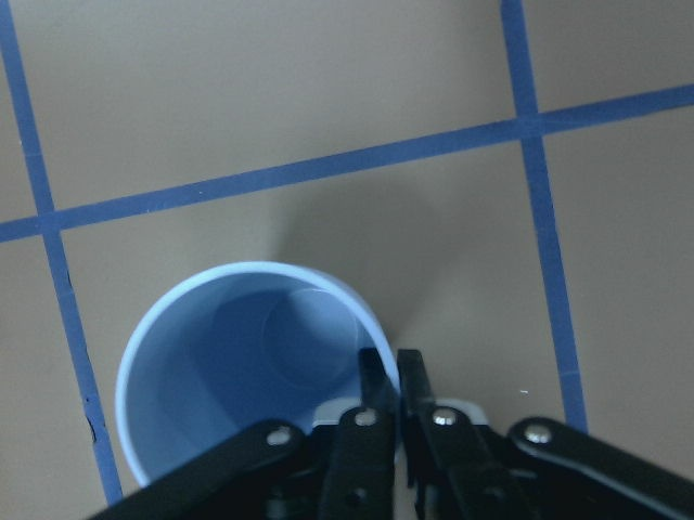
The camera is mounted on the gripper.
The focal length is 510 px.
| measured distance the surface at (579, 334) to the surface at (563, 268) | 3.2 cm |
| depth to the surface at (36, 427) | 26.3 cm |
| lens-to-surface at (563, 268) distance | 23.0 cm |
| est. distance the surface at (405, 446) to the surface at (36, 427) | 22.7 cm |
| the surface at (405, 446) distance from viewpoint | 12.9 cm |
